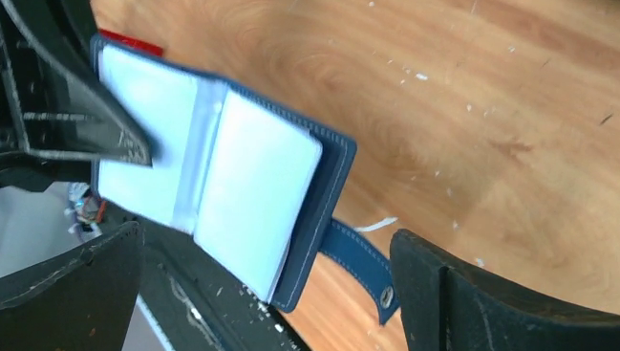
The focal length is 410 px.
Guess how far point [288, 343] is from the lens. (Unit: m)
0.331
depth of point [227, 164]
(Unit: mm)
204
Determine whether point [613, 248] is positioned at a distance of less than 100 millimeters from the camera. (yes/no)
No
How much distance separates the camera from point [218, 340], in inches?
14.5
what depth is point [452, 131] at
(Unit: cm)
27.0
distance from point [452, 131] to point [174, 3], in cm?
32.4
